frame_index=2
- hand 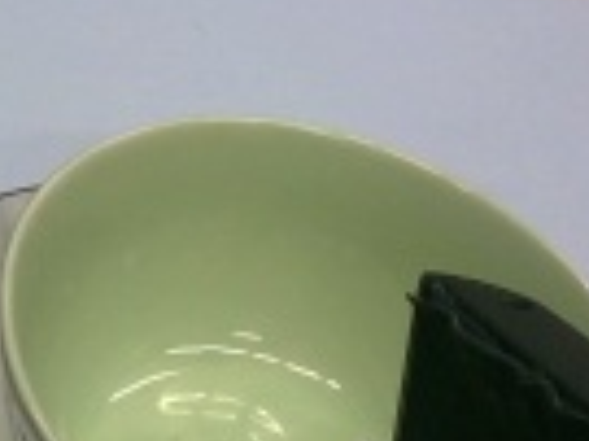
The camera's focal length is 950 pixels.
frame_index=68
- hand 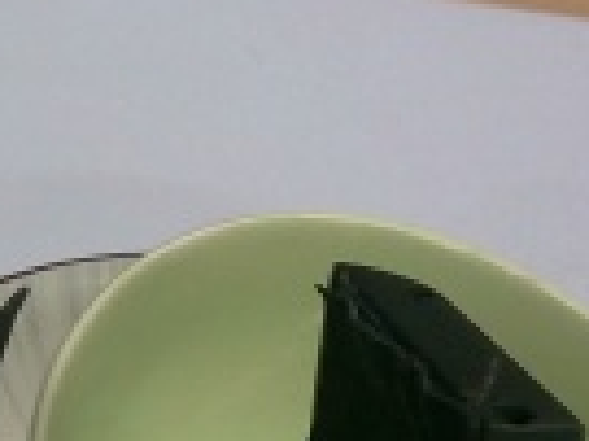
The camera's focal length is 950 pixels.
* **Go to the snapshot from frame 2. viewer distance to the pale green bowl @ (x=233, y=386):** 9.4 in
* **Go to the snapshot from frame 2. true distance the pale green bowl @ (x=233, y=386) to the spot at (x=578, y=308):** 3.2 in
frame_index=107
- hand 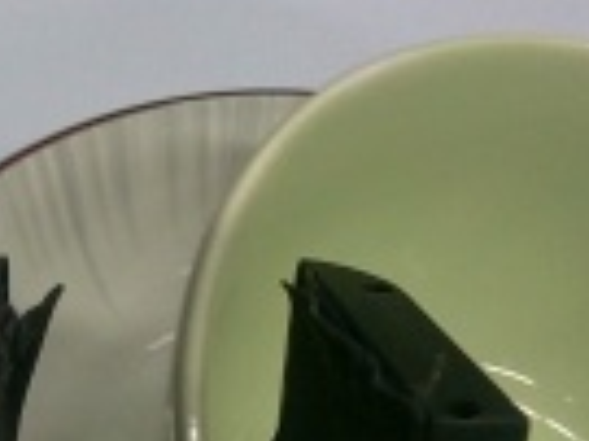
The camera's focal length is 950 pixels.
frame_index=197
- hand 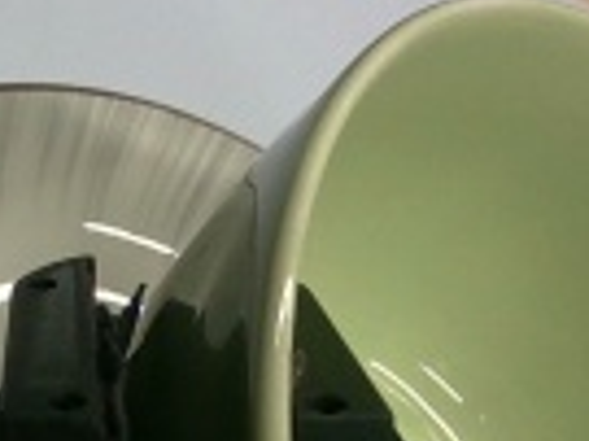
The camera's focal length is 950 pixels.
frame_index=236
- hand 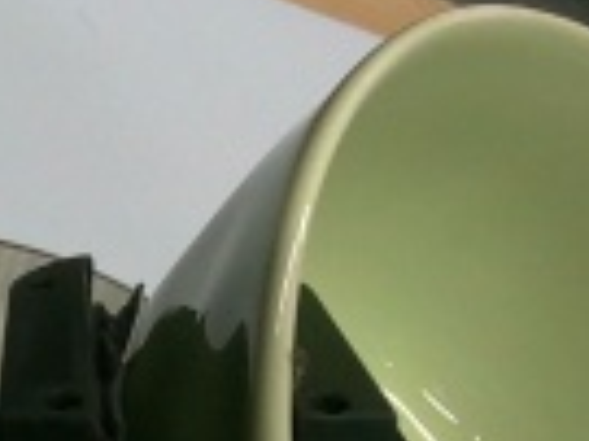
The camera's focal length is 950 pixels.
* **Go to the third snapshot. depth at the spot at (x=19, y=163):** 5.8 in
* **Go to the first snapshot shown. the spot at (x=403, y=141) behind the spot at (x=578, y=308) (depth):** 6.4 in
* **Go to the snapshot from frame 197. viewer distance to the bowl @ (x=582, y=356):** 7.7 in
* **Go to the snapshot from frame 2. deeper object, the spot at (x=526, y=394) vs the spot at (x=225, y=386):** The spot at (x=225, y=386)
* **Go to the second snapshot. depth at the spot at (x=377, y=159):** 13.1 in
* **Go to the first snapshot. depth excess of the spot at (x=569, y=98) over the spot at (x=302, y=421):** 7.4 in
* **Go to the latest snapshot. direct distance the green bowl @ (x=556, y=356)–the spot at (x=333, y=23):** 10.6 in
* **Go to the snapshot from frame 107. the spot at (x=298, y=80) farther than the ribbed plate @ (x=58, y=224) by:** 3.0 in
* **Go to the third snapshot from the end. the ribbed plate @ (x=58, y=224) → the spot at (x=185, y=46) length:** 3.2 in
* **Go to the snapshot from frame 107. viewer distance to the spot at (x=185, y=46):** 8.9 in
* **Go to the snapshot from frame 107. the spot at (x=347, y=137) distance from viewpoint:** 4.9 in
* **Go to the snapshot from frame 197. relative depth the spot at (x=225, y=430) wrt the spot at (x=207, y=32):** -7.5 in
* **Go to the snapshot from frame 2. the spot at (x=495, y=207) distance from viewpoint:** 8.6 in
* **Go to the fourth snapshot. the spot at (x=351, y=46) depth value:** 12.4 in
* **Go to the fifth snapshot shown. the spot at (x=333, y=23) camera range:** 17.3 in
